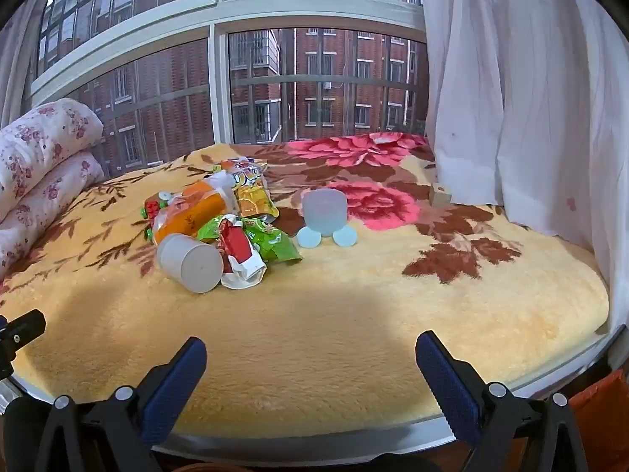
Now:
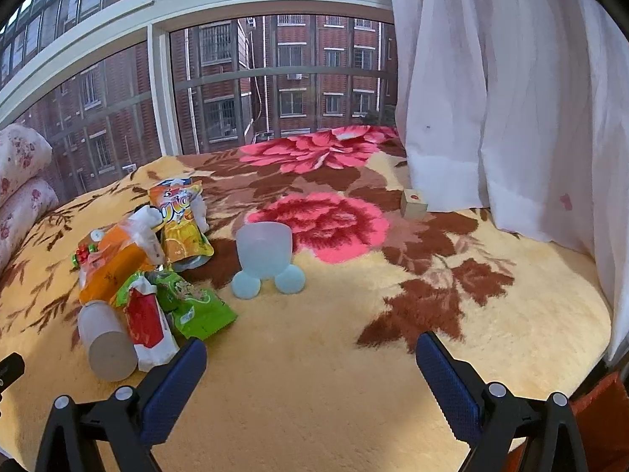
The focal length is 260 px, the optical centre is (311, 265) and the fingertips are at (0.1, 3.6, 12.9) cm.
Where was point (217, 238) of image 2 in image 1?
[278, 206]
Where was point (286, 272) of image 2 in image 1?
[343, 229]
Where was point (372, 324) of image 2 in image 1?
[412, 264]
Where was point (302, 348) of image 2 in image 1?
[360, 274]
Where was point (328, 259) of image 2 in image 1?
[373, 227]
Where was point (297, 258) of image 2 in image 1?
[349, 224]
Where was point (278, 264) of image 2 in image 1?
[337, 222]
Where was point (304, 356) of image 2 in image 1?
[363, 279]
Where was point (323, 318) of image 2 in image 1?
[374, 260]
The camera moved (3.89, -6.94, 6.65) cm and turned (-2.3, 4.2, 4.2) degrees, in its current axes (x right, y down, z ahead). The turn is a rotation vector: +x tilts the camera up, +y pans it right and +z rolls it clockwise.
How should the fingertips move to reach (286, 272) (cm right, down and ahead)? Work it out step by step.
Match in image 1: (343, 229)
Lens distortion: small
Without the rotation = (343, 229) rotated by (2.3, -4.2, -4.2) degrees = (321, 217)
Shift in y = 217 - 272 = -55 px
Pixels from centre = 217 - 265 = -48 px
Depth = (focal length × move down - pixels from centre × move ahead) / shift = (260 × (-6.94) - (-48) × 6.65) / (-55) = (-1804.4 - (-319.2)) / (-55) = -1485.2 / (-55) = 27.0 cm
Right of the camera = (x - centre x) × depth / focal length = (286 - 311) × 27.0 / 260 = -2.6 cm
Down from the camera = (y - centre y) × depth / focal length = (272 - 265) × 27.0 / 260 = 0.7 cm
Offset = (right, down, depth) - fingertips = (-2.6, 0.7, 27.0) - (0.1, 3.6, 12.9) = (-2.7, -2.9, 14.1) cm
Is that point where the fingertips would close? no
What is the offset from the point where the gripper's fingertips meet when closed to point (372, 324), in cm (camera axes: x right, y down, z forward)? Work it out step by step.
Match in image 1: (412, 264)
Lens distortion: small
Without the rotation = (412, 264) rotated by (2.3, -4.2, -4.2) degrees = (390, 247)
Shift in y = 247 - 324 = -77 px
Pixels from centre = 247 - 265 = -18 px
Depth = (focal length × move down - pixels from centre × move ahead) / shift = (260 × (-6.94) - (-18) × 6.65) / (-77) = (-1804.4 - (-119.7)) / (-77) = -1684.7 / (-77) = 21.9 cm
Right of the camera ≈ 5.3 cm
Down from the camera ≈ 5.0 cm
Offset = (right, down, depth) - fingertips = (5.3, 5.0, 21.9) - (0.1, 3.6, 12.9) = (5.2, 1.4, 9.0) cm
Is that point where the fingertips would close? no
